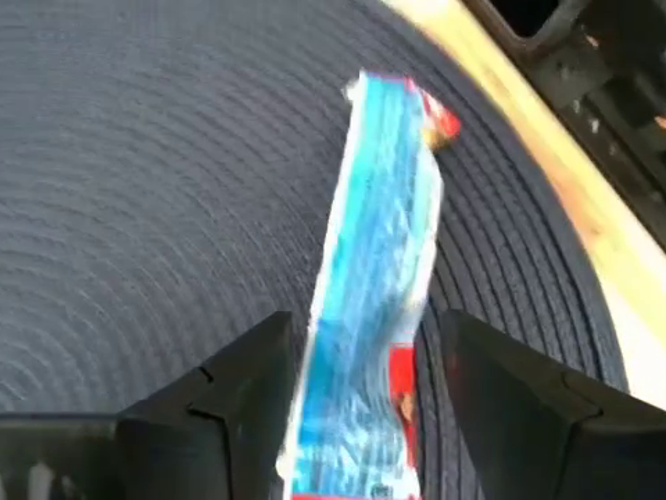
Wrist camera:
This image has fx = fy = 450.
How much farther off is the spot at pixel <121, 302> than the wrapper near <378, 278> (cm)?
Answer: The gap is 2.4 cm.
